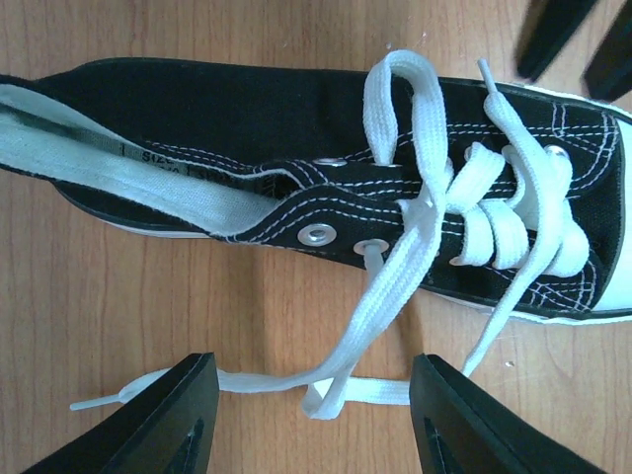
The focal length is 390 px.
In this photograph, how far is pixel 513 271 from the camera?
0.421 ft

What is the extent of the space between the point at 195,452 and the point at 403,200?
0.078m

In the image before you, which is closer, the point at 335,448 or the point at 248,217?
the point at 248,217

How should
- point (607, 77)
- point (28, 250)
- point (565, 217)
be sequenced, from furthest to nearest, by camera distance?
point (28, 250) > point (565, 217) > point (607, 77)

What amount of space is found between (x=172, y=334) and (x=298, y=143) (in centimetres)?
9.8

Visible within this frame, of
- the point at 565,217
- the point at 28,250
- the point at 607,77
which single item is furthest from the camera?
the point at 28,250

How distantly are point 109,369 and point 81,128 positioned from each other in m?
0.103

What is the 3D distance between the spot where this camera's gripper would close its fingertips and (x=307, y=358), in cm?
7.3

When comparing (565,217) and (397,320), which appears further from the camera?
(397,320)

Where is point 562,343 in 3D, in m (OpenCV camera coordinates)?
(0.113, 0.047, 0.172)

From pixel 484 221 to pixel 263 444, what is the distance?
0.427ft

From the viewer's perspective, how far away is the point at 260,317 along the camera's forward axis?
6.51 inches

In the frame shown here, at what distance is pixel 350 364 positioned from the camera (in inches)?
4.22

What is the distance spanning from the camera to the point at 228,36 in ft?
0.536

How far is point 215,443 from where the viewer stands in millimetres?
165

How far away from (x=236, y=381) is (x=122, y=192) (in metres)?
0.089

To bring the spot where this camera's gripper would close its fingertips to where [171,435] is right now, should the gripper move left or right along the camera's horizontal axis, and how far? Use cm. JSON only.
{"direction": "left", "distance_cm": 2.7}

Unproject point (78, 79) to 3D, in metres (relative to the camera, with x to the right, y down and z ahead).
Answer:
(-0.075, -0.051, 0.123)

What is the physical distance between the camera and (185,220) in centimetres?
11.1

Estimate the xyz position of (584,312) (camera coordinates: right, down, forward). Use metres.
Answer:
(0.097, 0.026, 0.136)

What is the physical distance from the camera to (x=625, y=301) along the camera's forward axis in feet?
0.434

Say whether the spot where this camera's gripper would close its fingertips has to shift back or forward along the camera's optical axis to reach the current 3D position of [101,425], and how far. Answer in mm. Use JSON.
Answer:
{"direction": "back", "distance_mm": 34}

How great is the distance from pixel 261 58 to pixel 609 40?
0.121 metres

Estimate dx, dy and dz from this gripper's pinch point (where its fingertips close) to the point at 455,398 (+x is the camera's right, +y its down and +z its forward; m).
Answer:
(0.026, -0.005, -0.024)

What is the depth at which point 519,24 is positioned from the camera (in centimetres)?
16.9

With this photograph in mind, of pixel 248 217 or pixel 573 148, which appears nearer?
pixel 248 217

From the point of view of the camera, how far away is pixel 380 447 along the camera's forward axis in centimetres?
16.8
